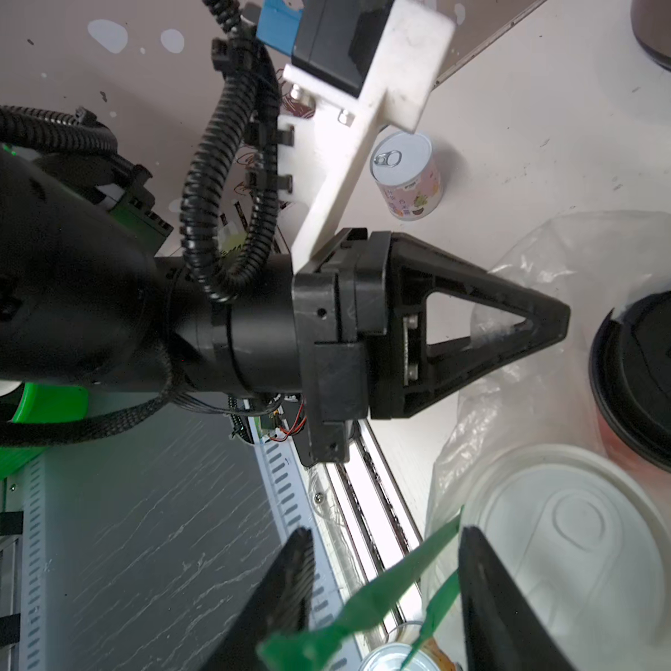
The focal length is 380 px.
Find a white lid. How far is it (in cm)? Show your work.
Position in the image: (400, 157)
Edge pixels: (371, 172), (431, 142)
Span in the image = sqrt((431 - 371)^2 + (172 - 142)^2) = 67 px
Physical span ≈ 7.4 cm
Depth = focal length * physical span / span in the image = 380 * 7.4 / 67 = 42.0 cm
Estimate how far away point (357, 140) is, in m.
0.125
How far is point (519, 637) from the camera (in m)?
0.062
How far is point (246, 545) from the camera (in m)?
0.398
